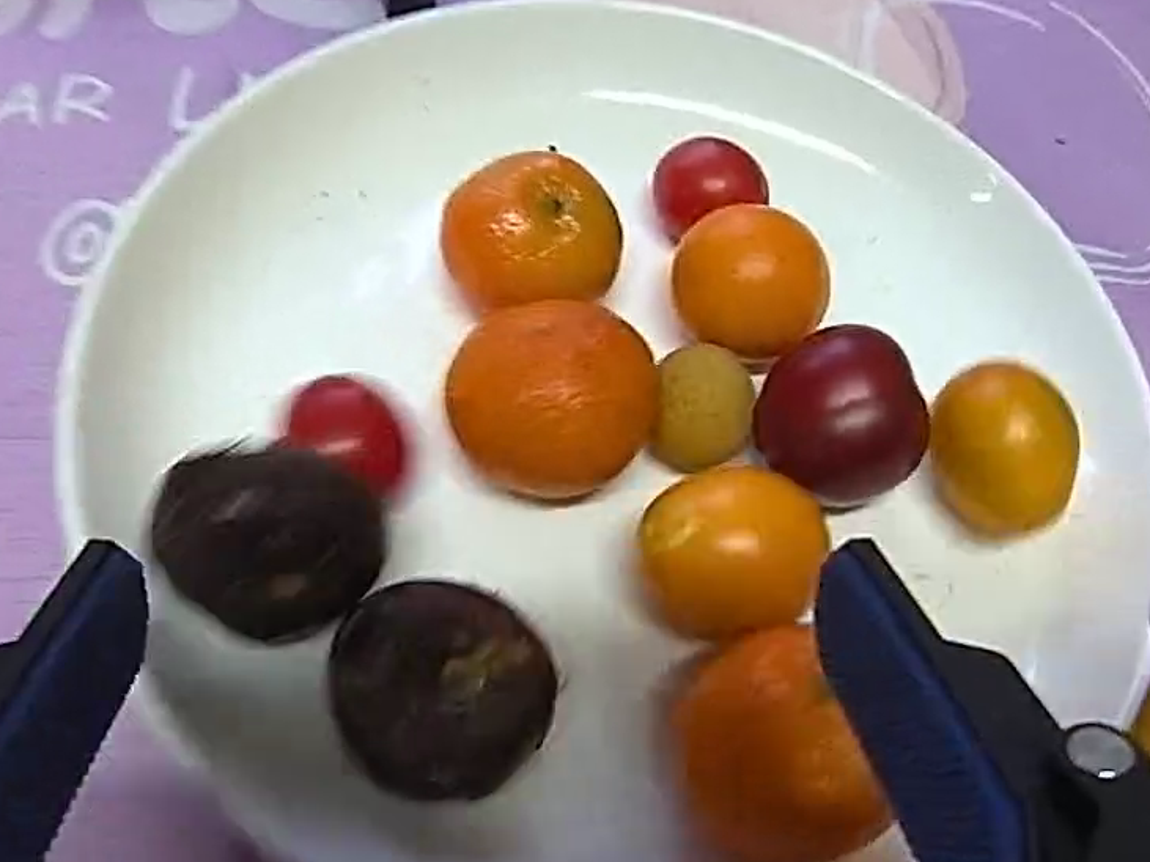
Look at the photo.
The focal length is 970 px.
[request] Which lies at a shorter distance from the camera: the small orange fruit near (549, 390) or the red tomato near (697, 178)?
[reply] the small orange fruit
[request] The small orange fruit near (549, 390): how wide? Round it. Write numbers in words.
[reply] four centimetres
[request] Is the white plate near (277, 255) or the dark brown fruit near (444, 681) the nearer one?
[reply] the dark brown fruit
[request] The white plate near (277, 255) to the small orange fruit near (549, 390), how far? Round it. Write numbers in words.
[reply] nine centimetres
